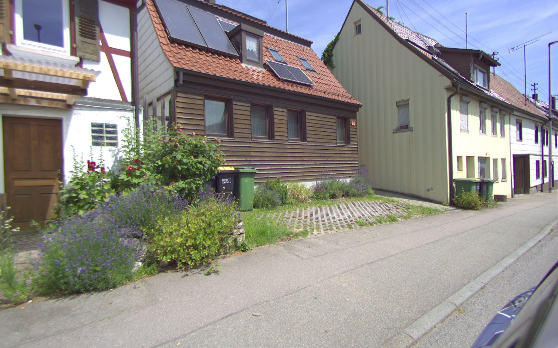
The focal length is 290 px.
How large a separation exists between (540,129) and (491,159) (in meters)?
10.1

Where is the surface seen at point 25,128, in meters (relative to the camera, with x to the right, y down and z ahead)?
(-4.60, -0.76, 5.32)

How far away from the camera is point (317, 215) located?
7.40 metres

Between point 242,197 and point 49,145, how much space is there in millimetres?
4072

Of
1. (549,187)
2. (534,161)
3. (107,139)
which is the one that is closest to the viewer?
(107,139)

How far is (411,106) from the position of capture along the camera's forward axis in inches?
460

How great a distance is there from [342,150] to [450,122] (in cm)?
405

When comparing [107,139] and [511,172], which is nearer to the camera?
[107,139]

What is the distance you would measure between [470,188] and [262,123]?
7.77 meters

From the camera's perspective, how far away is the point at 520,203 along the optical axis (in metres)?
12.4

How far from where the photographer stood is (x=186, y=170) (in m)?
4.40

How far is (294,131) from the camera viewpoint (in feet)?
33.6

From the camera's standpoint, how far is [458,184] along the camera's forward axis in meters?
10.7

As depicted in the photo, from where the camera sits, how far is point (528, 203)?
1256 centimetres

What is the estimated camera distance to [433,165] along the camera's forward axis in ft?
36.3

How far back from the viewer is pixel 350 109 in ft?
37.7

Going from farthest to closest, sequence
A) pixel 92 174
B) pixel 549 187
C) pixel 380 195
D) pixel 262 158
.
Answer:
pixel 549 187 → pixel 380 195 → pixel 262 158 → pixel 92 174

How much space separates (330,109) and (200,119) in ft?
17.1

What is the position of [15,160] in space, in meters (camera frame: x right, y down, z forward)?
(-4.70, -0.18, 5.23)

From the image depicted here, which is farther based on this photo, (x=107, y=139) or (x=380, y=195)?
(x=380, y=195)

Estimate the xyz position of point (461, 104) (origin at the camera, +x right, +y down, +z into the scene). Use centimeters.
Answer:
(739, -253, 1148)

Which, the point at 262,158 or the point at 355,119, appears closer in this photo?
the point at 262,158

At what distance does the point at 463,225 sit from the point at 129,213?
7453 mm
